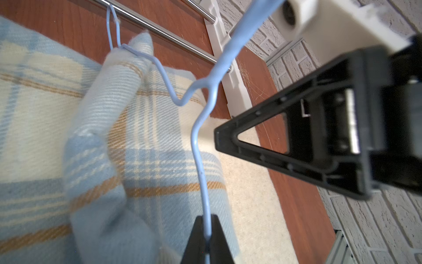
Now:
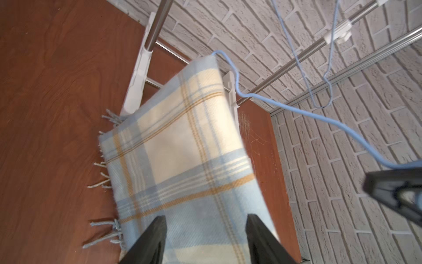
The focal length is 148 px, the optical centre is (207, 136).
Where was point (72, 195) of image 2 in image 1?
out of view
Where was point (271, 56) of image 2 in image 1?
out of view
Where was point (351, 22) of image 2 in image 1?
out of view
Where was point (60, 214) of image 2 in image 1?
out of view
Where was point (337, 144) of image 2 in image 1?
hidden
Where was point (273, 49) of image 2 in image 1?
out of view
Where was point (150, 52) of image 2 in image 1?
out of view
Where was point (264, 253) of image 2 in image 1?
on the gripper
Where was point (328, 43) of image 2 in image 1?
out of view
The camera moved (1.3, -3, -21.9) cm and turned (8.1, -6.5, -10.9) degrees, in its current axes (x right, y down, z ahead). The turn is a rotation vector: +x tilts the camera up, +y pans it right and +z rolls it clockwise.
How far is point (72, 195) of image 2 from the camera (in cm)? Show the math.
Same point in image 1: out of view, so can't triangulate
Depth ≈ 25.7 cm
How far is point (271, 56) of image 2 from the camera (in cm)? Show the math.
Same point in image 1: out of view, so can't triangulate
Depth ≈ 64.9 cm
